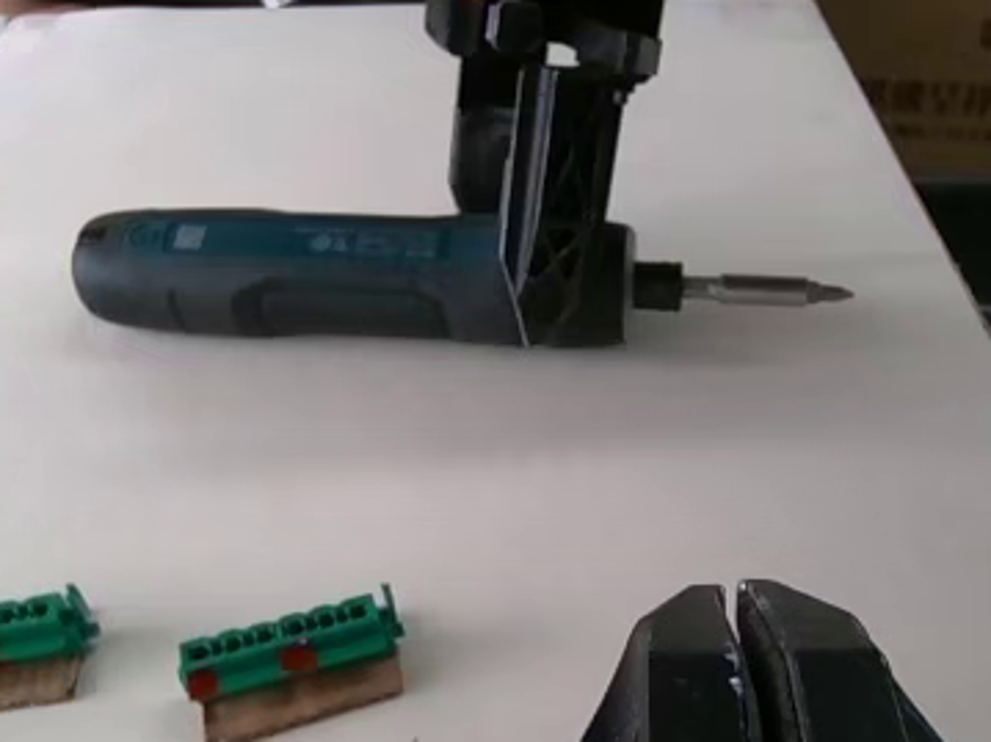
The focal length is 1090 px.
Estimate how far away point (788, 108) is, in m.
0.45
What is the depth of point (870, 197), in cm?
39.8
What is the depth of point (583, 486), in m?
0.29
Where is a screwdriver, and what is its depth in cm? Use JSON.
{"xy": [205, 274], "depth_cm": 31.3}
